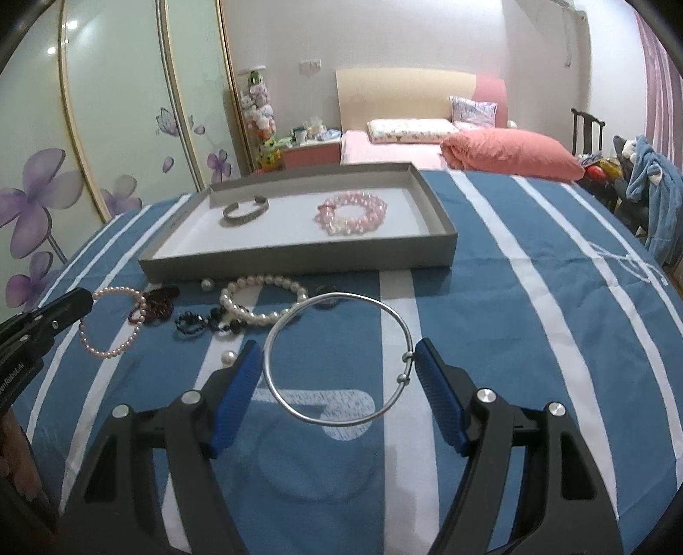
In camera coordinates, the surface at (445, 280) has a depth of 21.1 centimetres.
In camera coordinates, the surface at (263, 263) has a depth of 22.2 centimetres.
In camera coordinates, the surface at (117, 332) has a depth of 19.7 centimetres.
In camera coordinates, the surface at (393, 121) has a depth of 178.0 centimetres.
